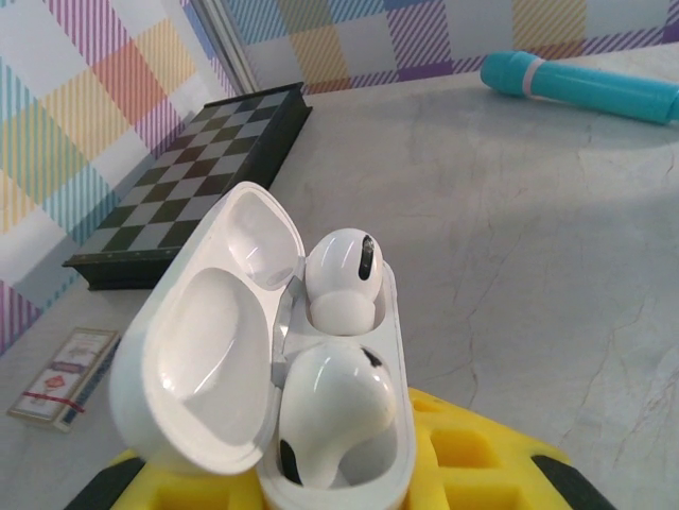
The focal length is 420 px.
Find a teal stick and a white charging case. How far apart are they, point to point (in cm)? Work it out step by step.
Teal stick: at (584, 90), depth ≈ 40.6 cm
White charging case: at (271, 423), depth ≈ 5.5 cm
Gap in the image plane ≈ 31.5 cm
Depth gap = 40.6 - 5.5 = 35.1 cm
Distance = √(gap in the image plane² + depth gap²) = √(31.5² + 35.1²) = 47.2 cm
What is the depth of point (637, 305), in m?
0.26
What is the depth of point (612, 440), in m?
0.21
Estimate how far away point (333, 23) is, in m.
0.66
